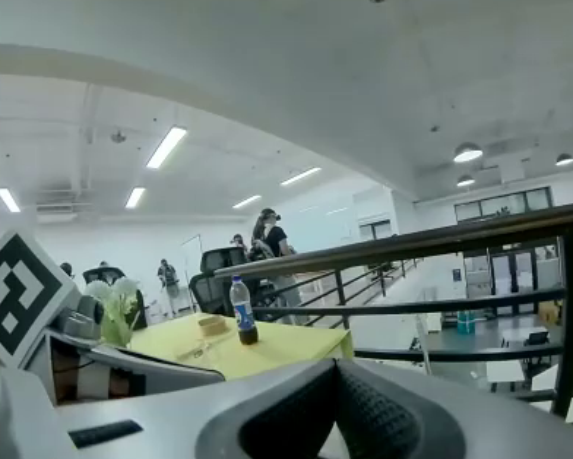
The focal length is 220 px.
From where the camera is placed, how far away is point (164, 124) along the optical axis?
3.605m

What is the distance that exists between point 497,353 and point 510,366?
443.4 cm

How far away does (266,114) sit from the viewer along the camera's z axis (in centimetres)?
188.9

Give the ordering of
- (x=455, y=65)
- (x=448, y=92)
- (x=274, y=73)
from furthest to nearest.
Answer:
(x=448, y=92), (x=455, y=65), (x=274, y=73)

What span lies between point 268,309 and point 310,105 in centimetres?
215.1

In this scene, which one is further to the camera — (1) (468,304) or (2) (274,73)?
(2) (274,73)

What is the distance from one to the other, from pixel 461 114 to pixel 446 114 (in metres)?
0.301

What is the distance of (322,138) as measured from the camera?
2449 millimetres

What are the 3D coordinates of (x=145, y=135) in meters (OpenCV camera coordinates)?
(-2.590, -1.716, 3.741)

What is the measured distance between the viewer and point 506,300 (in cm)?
40.8

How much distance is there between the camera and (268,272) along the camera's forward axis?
1046 millimetres

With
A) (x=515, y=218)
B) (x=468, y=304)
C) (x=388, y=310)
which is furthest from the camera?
(x=388, y=310)

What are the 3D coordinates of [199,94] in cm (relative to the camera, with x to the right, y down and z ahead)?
(-64.5, -96.2, 148.3)

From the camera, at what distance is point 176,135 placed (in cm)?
297.5

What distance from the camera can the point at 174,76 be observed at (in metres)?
1.289

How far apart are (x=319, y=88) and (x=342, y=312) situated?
2.539m

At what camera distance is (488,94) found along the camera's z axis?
2.530 meters

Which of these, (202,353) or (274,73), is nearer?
(202,353)

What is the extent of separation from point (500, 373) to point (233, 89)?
221.29 inches

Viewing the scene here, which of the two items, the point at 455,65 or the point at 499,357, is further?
the point at 455,65

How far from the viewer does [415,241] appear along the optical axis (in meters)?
0.584

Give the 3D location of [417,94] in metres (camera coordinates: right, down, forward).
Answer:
(2.037, -2.320, 2.997)

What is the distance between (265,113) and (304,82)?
0.753 metres
